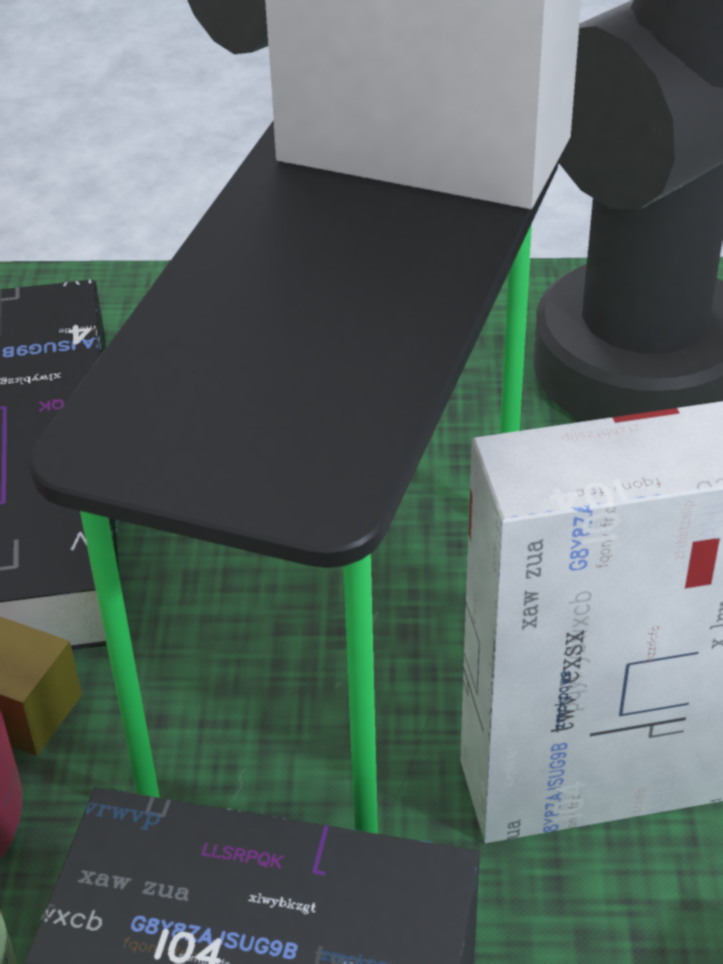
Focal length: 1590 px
> Please determine whether point (119,148) is closer to the camera than point (317,877). Return JSON.
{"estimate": false}
> how far away is point (35,602) from the camera in this shot
Give it in inches. Return JSON.
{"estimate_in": 25.4}
> Can you tell me which is farther away, point (628,244) or point (684,650)? Return JSON.
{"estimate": "point (628,244)"}
> Check whether the distance from the camera to point (108,645) is below 11 in. Return JSON.
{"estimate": false}
